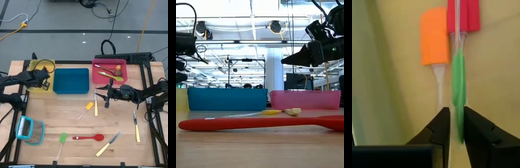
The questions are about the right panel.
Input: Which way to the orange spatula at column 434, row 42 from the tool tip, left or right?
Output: left
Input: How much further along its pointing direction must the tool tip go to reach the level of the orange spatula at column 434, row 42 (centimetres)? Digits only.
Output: 6.2
